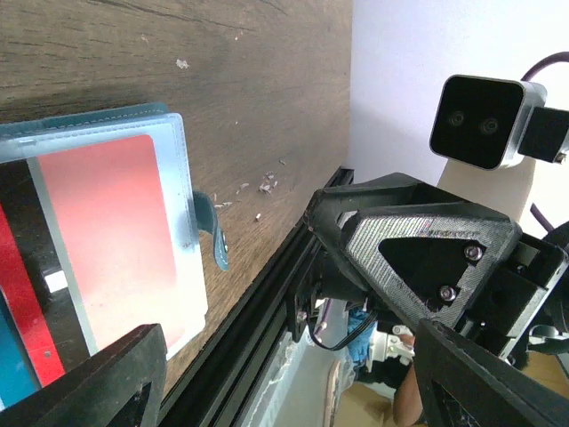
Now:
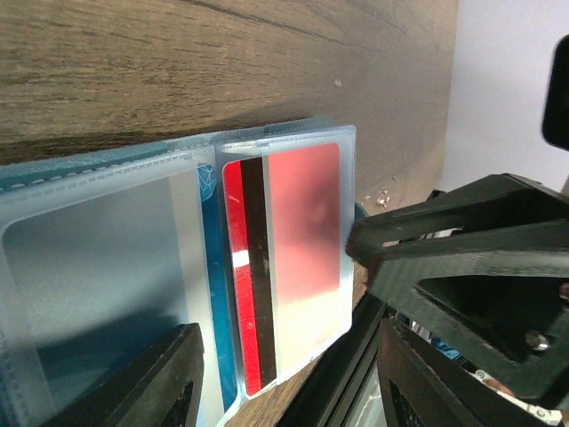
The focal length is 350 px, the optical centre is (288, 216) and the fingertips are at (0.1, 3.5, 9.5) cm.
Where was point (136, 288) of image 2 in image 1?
out of view
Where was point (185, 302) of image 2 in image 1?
out of view
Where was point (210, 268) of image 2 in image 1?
out of view
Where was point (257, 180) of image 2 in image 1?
[25, 186]
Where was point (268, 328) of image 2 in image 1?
[79, 351]
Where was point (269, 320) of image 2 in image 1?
[78, 341]
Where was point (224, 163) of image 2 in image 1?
out of view
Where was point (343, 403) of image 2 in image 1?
[236, 393]
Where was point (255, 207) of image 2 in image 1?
[29, 219]
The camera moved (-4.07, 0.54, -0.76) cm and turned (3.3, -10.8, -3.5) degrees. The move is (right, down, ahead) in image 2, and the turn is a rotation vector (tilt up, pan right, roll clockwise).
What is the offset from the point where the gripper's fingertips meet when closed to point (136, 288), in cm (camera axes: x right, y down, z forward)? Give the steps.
Same point in image 1: out of view, so can't triangulate
Estimated depth ≈ 7.9 cm
Right of the camera = (x − centre x) × depth ÷ focal length = (136 − 288) × 7.9 ÷ 350 = -3.4 cm
Down from the camera = (y − centre y) × depth ÷ focal length = (288 − 216) × 7.9 ÷ 350 = 1.6 cm
Offset = (right, down, depth) − fingertips = (-3.4, 1.6, 7.9) − (0.1, 3.5, 9.5) = (-3.5, -1.9, -1.6) cm
Is that point where the fingertips would close? no
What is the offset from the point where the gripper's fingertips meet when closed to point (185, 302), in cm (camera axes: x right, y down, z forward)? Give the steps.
Same point in image 1: out of view, so can't triangulate
Estimated depth ≈ 9.4 cm
Right of the camera = (x − centre x) × depth ÷ focal length = (185 − 288) × 9.4 ÷ 350 = -2.8 cm
Down from the camera = (y − centre y) × depth ÷ focal length = (302 − 216) × 9.4 ÷ 350 = 2.3 cm
Offset = (right, down, depth) − fingertips = (-2.8, 2.3, 9.4) − (0.1, 3.5, 9.5) = (-2.9, -1.2, -0.1) cm
Is that point where the fingertips would close? maybe
